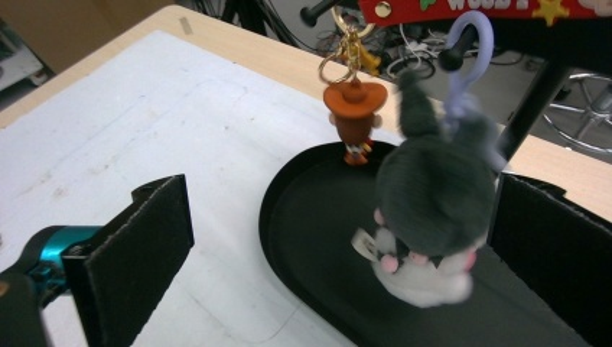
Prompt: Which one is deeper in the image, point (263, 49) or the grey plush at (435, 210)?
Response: point (263, 49)

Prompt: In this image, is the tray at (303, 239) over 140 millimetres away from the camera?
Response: yep

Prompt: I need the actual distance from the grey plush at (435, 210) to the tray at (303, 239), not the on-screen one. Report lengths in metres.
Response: 0.159 metres

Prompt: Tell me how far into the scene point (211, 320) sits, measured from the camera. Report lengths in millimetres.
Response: 250 millimetres

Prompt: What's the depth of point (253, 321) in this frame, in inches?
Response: 9.7 inches

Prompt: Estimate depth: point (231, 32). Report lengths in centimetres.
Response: 50.8 centimetres

